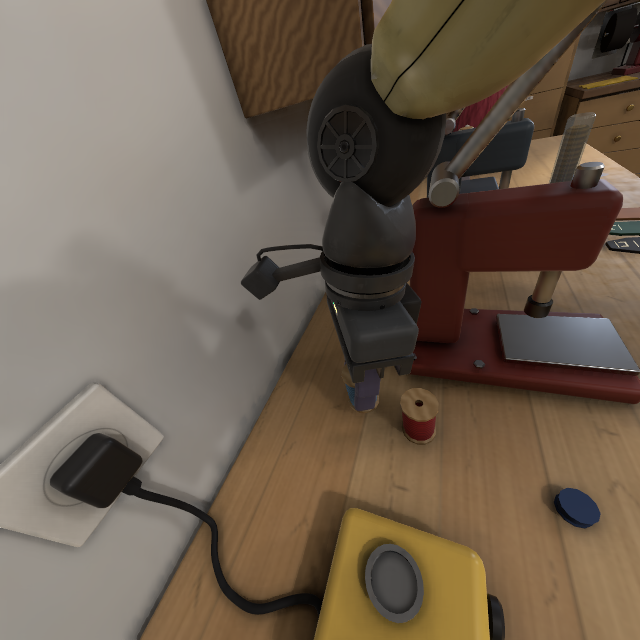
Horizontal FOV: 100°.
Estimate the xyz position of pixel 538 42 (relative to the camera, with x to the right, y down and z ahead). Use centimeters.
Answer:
(8.0, -10.1, 9.6)

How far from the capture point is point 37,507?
0.165 meters

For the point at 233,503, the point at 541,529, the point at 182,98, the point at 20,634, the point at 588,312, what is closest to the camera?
the point at 20,634

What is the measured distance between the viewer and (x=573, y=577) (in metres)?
0.192

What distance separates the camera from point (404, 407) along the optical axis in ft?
0.861

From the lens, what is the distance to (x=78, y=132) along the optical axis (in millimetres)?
180

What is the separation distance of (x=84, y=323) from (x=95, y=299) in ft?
0.061

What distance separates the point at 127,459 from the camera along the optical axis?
0.623 feet

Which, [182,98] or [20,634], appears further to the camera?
[182,98]

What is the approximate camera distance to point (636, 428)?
25.0 centimetres

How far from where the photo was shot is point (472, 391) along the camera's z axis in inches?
12.33

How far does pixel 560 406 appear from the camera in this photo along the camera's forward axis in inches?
10.99

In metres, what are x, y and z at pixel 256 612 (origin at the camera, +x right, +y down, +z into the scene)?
(-0.050, 0.233, 0.211)

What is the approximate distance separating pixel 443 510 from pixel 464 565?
6.6 cm

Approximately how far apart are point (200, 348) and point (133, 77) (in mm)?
236

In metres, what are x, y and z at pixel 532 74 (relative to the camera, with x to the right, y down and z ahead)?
(0.143, -0.165, 0.178)

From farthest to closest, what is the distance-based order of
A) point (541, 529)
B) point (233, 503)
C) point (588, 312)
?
point (588, 312) > point (233, 503) > point (541, 529)

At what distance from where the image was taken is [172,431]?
260 mm

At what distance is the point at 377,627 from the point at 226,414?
0.772 feet

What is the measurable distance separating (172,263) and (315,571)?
300 millimetres

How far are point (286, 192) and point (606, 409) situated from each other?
0.478 m

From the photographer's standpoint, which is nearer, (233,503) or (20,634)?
(20,634)

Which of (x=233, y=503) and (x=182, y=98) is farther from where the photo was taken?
(x=233, y=503)
